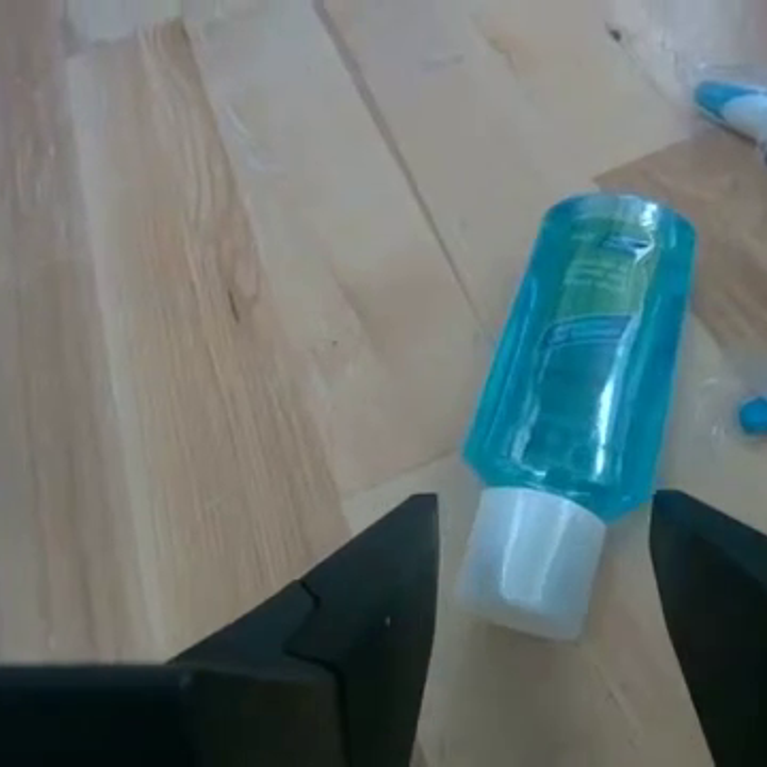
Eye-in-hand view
Query: For this frame, decide whether the end effector is aligned with the white cap seen at (535,546) to within 0.02 meters.
Result: Yes
Query: For this frame, decide whether the end effector is aligned with the teal bottle seen at (567,427) to within 0.021 meters.
Result: Yes
Query: how far is the teal bottle seen at (567,427) in front of gripper along the direction its pointing
Result: Only counting the approach direction, the teal bottle seen at (567,427) is forward of the fingertip plane by 0.016 meters.
